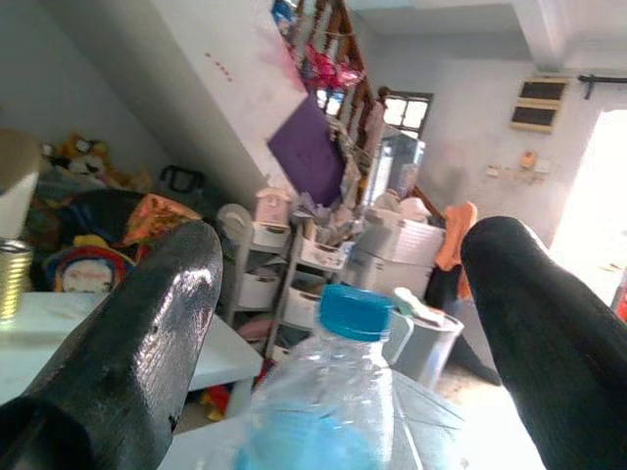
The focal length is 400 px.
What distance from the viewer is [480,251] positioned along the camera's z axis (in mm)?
90

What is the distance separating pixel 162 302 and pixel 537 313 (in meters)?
0.066

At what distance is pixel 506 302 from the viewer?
0.079 metres

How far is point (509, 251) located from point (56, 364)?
0.083 metres

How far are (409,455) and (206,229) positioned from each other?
44.8cm

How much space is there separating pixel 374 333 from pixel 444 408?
1.665 feet

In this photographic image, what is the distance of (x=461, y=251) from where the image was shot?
10.2 cm

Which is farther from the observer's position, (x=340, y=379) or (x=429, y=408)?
(x=429, y=408)

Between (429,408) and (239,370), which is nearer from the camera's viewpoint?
(429,408)

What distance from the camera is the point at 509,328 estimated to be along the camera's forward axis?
0.078 m

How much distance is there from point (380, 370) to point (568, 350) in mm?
92

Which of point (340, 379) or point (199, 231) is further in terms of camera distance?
point (340, 379)

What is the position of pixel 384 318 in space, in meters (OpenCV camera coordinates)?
(0.026, 0.033, 0.147)

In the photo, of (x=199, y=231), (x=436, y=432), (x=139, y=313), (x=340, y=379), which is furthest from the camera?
(x=436, y=432)

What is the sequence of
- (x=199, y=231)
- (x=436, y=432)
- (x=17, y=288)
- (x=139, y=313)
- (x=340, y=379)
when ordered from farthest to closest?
1. (x=17, y=288)
2. (x=436, y=432)
3. (x=340, y=379)
4. (x=199, y=231)
5. (x=139, y=313)

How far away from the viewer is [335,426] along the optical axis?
13.5 centimetres

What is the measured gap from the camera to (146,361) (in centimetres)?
6.0

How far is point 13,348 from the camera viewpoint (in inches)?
32.59

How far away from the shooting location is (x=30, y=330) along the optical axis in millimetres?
891

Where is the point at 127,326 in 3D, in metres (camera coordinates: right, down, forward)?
(-0.028, 0.015, 0.060)

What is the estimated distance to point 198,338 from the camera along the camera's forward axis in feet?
0.268

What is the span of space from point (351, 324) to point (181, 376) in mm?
85

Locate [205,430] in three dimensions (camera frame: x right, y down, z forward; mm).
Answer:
(-102, 190, 372)
